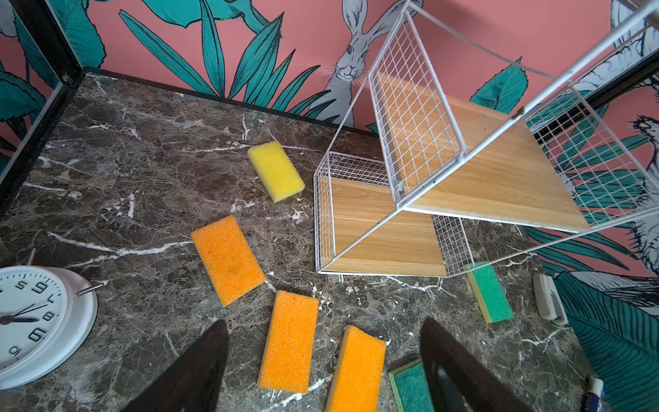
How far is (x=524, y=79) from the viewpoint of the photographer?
582mm

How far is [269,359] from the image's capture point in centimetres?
32.0

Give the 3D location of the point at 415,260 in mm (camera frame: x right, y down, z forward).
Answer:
(195, 120, 491)

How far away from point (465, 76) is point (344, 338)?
0.613 metres

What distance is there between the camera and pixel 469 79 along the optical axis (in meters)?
0.571

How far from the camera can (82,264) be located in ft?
1.015

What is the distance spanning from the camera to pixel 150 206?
1.213 feet

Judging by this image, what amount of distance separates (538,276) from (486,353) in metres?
0.285

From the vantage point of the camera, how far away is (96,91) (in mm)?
420

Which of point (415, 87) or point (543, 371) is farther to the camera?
point (543, 371)

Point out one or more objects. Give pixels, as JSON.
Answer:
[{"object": "white alarm clock", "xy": [35, 320]}]

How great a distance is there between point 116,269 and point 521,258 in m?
0.891

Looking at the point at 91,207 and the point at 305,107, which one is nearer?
the point at 91,207

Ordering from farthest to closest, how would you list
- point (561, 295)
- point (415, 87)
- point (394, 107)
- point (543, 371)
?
1. point (561, 295)
2. point (543, 371)
3. point (415, 87)
4. point (394, 107)

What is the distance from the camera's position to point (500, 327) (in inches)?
19.98

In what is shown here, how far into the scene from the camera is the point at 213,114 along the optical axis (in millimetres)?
488

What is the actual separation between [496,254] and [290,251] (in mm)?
552

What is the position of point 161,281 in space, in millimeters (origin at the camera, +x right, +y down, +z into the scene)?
(-232, 110, 332)
